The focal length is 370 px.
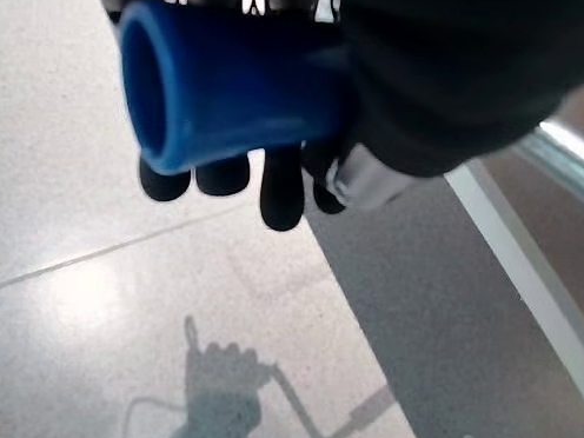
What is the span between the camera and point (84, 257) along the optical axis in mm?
391

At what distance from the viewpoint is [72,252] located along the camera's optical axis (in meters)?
0.388

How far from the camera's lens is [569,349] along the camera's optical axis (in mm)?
364

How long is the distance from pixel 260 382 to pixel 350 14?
395mm

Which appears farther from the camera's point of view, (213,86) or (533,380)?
(533,380)

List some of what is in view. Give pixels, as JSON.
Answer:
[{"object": "blue plastic grip", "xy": [230, 85]}]

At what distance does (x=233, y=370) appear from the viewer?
15.35 inches

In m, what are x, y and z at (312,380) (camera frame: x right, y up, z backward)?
(0.023, -0.185, -0.412)

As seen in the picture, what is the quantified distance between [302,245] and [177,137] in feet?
1.371

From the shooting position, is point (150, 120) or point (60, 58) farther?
point (60, 58)

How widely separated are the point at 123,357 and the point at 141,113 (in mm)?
352

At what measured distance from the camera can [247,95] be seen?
7.9cm

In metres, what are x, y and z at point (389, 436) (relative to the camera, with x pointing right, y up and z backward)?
(0.109, -0.246, -0.413)

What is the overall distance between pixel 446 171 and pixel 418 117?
0.068ft

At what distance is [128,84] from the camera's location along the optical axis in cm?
8.2

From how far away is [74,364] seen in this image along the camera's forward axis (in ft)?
1.129

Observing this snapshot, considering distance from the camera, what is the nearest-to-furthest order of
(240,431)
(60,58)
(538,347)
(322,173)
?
(322,173)
(240,431)
(60,58)
(538,347)

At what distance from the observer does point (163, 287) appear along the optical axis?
40.4 centimetres
